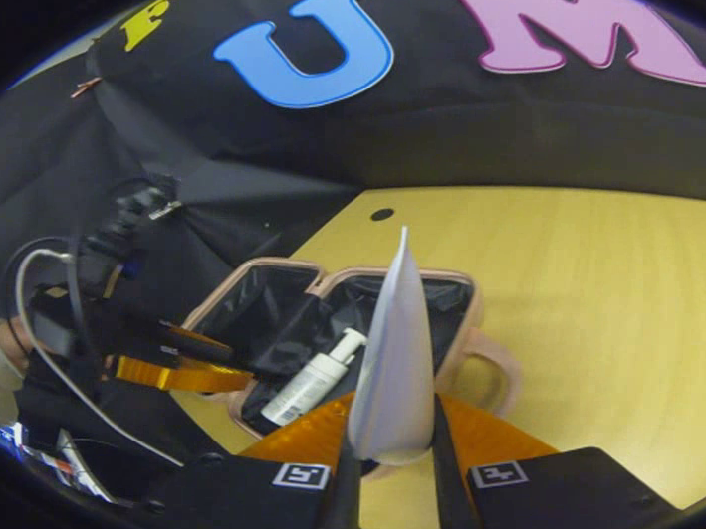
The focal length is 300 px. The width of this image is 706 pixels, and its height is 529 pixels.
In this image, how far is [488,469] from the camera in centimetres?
6.0

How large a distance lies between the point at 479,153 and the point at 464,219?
15.0 cm

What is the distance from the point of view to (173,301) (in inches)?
36.74

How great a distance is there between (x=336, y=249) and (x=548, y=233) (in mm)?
393

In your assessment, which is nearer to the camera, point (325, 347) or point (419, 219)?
point (325, 347)

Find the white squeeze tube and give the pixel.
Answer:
(393,364)

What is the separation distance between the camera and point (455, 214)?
1.737ft

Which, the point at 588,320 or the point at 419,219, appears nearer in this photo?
the point at 588,320

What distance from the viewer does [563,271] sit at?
13.22 inches

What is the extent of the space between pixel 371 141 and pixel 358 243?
242mm

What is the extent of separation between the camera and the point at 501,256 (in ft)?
1.344

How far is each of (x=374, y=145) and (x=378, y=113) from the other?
9.3 cm

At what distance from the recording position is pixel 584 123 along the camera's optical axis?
303mm

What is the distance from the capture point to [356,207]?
69.6cm

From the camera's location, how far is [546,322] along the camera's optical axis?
0.976 ft

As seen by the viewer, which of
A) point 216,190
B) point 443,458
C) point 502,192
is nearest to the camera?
point 443,458

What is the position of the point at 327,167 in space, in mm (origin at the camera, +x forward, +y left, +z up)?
(669, 65, 258)

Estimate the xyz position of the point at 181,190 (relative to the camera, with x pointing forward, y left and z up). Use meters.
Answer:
(0.660, 0.452, 0.232)
